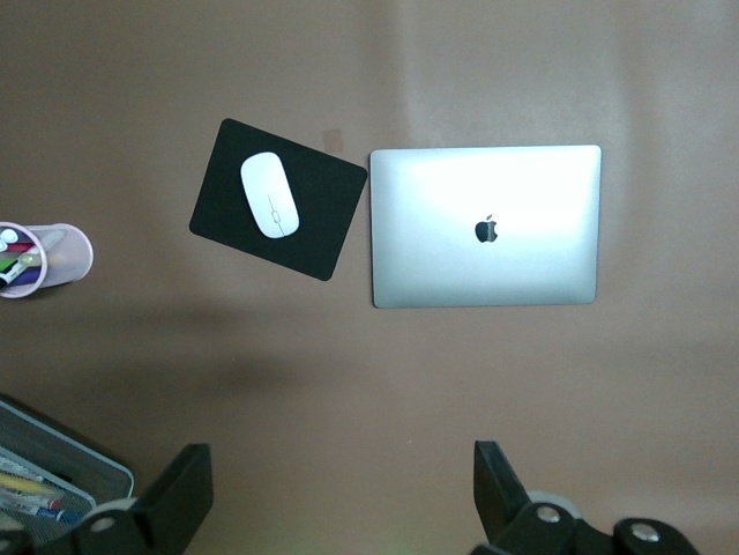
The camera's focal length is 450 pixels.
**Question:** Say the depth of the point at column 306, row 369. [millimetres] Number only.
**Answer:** 634

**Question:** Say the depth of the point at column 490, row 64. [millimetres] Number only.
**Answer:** 573

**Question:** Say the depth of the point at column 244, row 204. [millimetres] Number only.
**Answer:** 603

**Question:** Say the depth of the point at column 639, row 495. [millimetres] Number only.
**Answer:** 649

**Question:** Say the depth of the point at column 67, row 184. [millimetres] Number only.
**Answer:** 606

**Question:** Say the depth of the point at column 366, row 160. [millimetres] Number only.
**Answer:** 593

